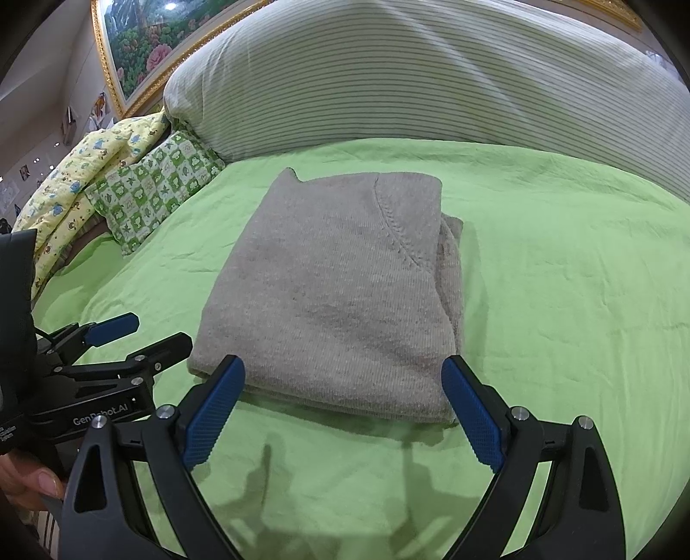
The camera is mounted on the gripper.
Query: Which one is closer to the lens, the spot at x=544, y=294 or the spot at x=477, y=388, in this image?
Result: spot at x=477, y=388
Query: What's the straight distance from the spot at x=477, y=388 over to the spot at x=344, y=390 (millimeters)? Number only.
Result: 99
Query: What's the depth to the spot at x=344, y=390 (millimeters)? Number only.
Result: 166
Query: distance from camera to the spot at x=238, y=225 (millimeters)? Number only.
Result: 408
